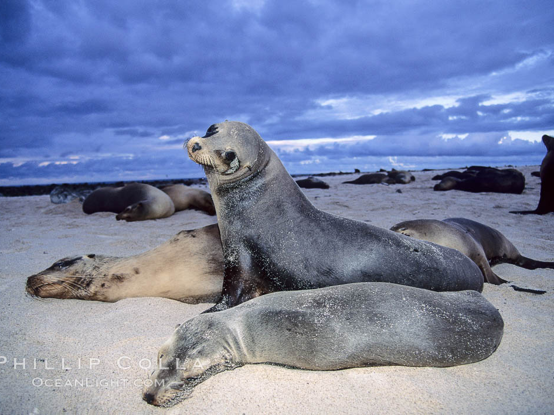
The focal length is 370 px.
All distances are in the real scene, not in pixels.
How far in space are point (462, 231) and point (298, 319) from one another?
2859 mm

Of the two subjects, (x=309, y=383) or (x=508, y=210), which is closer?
(x=309, y=383)

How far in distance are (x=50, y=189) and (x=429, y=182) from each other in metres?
21.0

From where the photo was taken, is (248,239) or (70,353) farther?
(248,239)

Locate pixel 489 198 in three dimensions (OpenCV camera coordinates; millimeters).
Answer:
(5630, -247, 9912)

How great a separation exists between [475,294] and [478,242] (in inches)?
75.1

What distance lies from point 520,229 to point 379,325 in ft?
17.2

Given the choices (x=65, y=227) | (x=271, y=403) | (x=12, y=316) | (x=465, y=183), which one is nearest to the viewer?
(x=271, y=403)

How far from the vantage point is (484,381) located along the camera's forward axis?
2046mm

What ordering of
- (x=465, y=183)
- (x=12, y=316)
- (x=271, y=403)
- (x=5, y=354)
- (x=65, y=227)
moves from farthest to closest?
(x=465, y=183)
(x=65, y=227)
(x=12, y=316)
(x=5, y=354)
(x=271, y=403)

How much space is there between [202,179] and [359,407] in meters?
3.84

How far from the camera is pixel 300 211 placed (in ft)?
10.0

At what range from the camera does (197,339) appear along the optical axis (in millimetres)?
2081

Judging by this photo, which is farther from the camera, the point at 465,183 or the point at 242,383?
the point at 465,183

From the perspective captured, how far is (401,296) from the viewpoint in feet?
7.59

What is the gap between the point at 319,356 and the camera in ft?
6.81

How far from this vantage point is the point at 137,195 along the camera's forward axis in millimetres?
9046

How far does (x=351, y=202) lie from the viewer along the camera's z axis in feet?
30.4

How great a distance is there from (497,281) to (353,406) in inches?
102

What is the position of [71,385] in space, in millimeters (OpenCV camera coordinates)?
(-1107, 961, 2015)

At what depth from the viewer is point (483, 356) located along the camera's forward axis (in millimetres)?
2200

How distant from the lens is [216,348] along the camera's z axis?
2081 millimetres

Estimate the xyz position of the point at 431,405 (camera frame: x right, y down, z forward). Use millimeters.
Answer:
(768, 986, 1858)
